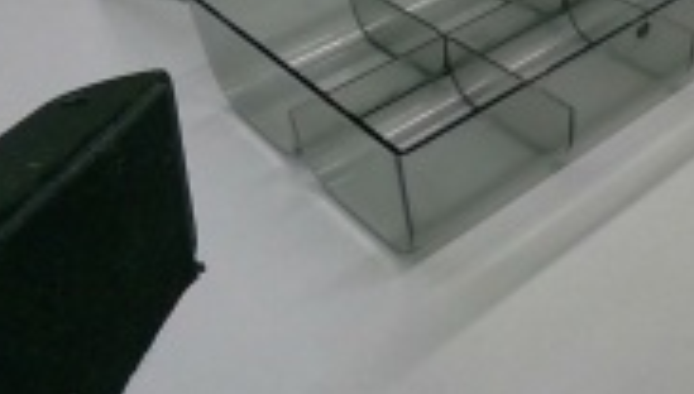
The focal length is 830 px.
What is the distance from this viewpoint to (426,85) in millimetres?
290

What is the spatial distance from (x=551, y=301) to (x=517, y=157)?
0.04 meters

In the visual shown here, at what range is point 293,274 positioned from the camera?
247 millimetres

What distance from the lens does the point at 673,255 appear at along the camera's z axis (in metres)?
0.22

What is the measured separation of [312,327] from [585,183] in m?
0.09

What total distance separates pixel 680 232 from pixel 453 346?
0.08 meters

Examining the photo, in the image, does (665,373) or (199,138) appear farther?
(199,138)

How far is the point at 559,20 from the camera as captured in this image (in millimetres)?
305

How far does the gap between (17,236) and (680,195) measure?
0.693 feet

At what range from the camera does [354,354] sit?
22.2 centimetres

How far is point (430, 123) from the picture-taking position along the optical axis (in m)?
0.28

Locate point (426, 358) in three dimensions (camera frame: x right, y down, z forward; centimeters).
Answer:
(2.1, 4.2, 21.6)

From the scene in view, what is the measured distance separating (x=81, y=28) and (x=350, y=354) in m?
0.23

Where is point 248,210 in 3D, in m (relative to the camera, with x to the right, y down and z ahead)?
(-0.030, 0.004, 0.272)

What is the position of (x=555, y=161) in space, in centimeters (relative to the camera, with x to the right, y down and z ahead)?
(6.6, -1.1, 25.3)

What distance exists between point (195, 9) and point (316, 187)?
72 mm

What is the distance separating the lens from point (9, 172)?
0.08 meters

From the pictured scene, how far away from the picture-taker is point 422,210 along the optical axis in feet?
0.74

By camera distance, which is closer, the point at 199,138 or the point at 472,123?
the point at 472,123

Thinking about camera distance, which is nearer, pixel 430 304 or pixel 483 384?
pixel 483 384

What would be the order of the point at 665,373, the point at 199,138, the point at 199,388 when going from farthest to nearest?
the point at 199,138, the point at 199,388, the point at 665,373

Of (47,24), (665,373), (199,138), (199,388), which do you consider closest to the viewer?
(665,373)

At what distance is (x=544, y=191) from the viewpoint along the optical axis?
252 millimetres
